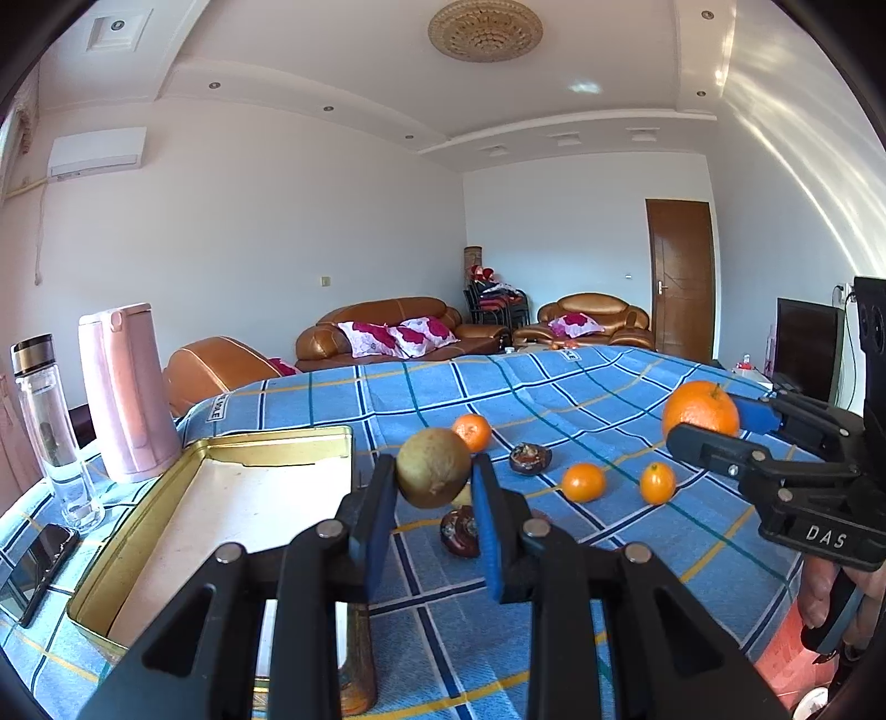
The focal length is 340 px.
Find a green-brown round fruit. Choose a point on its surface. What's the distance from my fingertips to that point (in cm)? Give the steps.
Where the fingertips would meet: at (432, 466), depth ~ 13.1 cm
Green-brown round fruit: at (435, 458), depth ~ 10.8 cm
Forward = object depth - fingertip depth = 10.8 - 13.1 = -2.3 cm
Right of the fingertips ~ 0.1 cm
Down from the fingertips ~ -0.9 cm
Total distance = sqrt(forward**2 + right**2 + down**2) = sqrt((-2.3)**2 + 0.1**2 + (-0.9)**2) = 2.5 cm
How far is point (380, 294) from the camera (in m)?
3.454
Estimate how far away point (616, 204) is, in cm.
342.1
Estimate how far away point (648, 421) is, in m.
0.404
